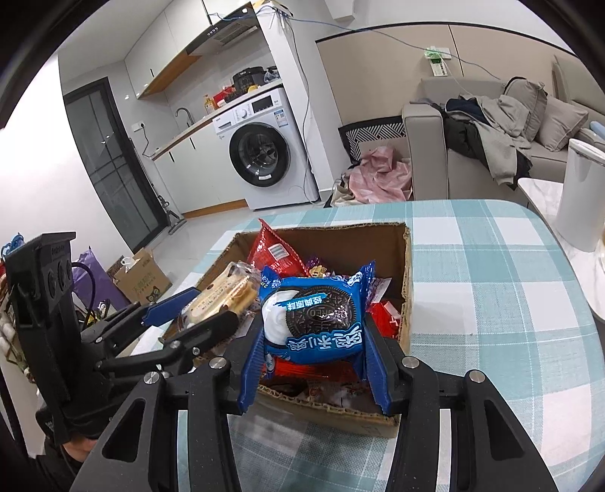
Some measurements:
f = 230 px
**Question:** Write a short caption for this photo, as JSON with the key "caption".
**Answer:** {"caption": "A gripper holds a blue snack pack above a box of treats on a checked tablecloth"}

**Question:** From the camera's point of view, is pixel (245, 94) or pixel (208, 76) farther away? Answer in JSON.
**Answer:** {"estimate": "pixel (208, 76)"}

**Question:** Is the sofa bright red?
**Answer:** No, it's grey.

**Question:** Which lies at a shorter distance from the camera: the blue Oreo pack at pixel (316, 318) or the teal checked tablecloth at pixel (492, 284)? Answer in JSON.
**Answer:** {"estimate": "blue Oreo pack"}

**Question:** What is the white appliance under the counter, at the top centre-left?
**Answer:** A front-loading washing machine.

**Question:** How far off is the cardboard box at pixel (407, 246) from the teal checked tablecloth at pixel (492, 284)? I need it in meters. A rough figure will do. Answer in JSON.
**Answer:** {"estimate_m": 0.16}

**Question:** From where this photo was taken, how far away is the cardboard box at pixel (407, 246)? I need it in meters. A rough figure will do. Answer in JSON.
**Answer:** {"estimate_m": 0.16}

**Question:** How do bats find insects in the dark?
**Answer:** Many bats use echolocation, making high-pitched calls and listening for the echoes.

